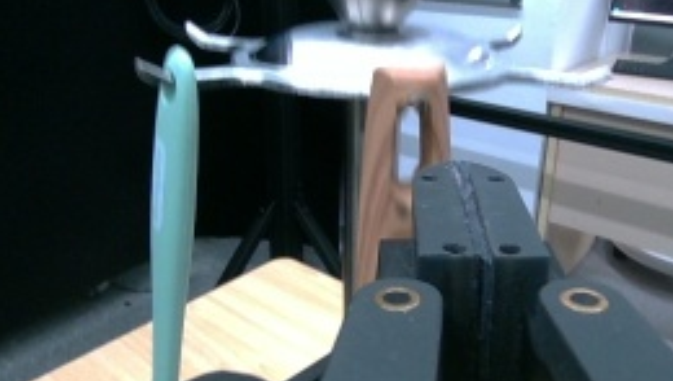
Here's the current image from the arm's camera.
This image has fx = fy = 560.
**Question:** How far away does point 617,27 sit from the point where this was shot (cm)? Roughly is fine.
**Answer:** 166 cm.

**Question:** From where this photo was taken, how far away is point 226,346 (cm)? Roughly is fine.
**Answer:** 66 cm.

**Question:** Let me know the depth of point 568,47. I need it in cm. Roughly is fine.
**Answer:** 141 cm.

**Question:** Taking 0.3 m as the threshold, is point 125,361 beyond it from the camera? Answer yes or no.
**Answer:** Yes.

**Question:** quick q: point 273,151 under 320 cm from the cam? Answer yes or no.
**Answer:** Yes.

